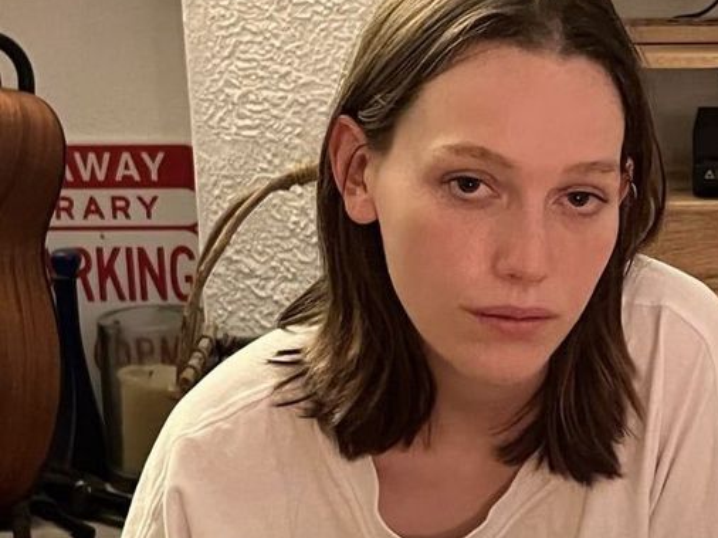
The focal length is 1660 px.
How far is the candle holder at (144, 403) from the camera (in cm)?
285.9
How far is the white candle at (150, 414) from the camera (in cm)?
275.2
